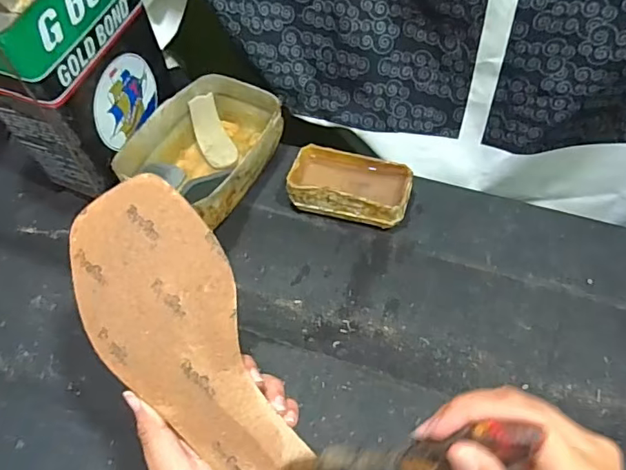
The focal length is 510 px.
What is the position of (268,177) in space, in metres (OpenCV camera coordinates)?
(-0.052, -0.066, 0.596)

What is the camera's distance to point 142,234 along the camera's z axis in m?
0.304

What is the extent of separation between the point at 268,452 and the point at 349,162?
34.4cm

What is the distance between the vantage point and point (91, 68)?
19.41 inches

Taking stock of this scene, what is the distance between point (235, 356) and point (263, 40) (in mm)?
474

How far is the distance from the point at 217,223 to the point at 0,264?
0.242 m

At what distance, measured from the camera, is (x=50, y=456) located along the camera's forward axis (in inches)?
17.23

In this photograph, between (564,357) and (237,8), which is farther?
(237,8)

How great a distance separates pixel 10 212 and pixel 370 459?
53.7 cm

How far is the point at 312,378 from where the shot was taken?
1.528 feet

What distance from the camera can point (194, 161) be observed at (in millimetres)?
621

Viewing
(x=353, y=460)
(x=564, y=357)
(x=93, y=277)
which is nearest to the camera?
(x=353, y=460)

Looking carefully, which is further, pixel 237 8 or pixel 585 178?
pixel 585 178

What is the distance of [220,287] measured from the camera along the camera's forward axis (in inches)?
11.95

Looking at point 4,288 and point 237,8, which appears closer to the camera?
point 4,288

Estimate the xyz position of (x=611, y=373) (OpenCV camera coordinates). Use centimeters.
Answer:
(28.0, 13.0, 48.1)

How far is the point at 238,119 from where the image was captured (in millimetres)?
641

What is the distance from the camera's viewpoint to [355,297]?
0.545 metres

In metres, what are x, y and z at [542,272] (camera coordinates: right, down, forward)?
(0.231, 0.038, 0.517)

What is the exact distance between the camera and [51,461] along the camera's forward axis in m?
0.435

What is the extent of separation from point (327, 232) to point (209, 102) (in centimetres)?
21.6

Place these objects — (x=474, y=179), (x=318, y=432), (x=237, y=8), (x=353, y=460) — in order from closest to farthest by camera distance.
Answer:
1. (x=353, y=460)
2. (x=318, y=432)
3. (x=237, y=8)
4. (x=474, y=179)

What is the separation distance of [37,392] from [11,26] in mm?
318
